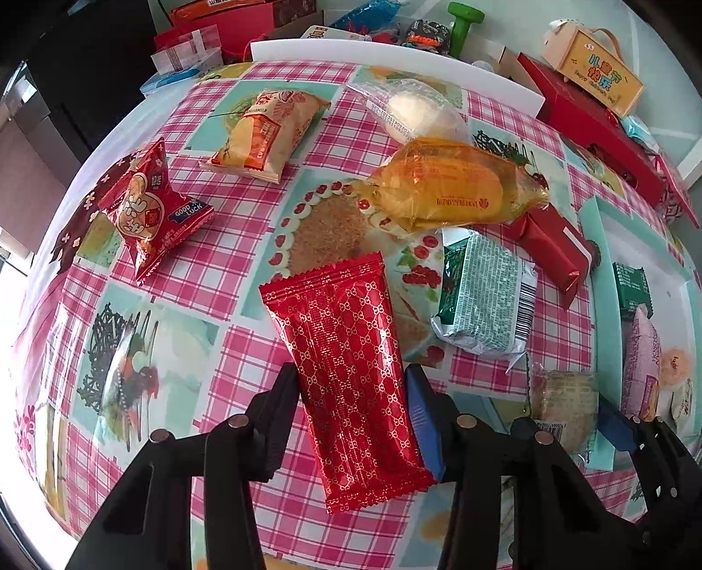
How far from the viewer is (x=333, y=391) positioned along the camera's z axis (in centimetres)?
10.9

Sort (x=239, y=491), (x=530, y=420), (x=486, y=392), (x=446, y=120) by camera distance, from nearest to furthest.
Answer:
1. (x=239, y=491)
2. (x=530, y=420)
3. (x=486, y=392)
4. (x=446, y=120)

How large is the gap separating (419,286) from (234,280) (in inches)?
4.24

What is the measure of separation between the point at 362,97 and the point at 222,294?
170mm

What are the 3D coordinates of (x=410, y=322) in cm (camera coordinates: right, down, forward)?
(3.2, 2.0, 14.4)

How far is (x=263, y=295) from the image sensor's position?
4.74 inches

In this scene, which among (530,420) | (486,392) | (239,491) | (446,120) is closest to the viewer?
(239,491)

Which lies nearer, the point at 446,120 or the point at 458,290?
the point at 458,290

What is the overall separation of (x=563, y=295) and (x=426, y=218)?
0.12 metres

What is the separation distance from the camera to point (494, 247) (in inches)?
5.35

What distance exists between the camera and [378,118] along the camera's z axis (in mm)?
176

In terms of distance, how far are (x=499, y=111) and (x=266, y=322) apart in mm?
311

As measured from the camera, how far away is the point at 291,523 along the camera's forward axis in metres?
0.10

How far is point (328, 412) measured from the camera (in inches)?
4.25

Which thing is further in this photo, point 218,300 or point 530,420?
point 218,300

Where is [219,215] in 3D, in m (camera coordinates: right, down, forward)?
(-0.089, -0.048, 0.166)

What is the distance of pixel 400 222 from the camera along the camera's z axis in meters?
0.15

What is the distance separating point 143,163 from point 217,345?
0.13m

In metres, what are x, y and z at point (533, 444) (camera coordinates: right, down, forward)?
(0.056, 0.047, 0.058)

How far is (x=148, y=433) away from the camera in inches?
4.43

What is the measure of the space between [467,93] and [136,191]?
1.049 ft

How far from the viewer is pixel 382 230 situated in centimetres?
16.6
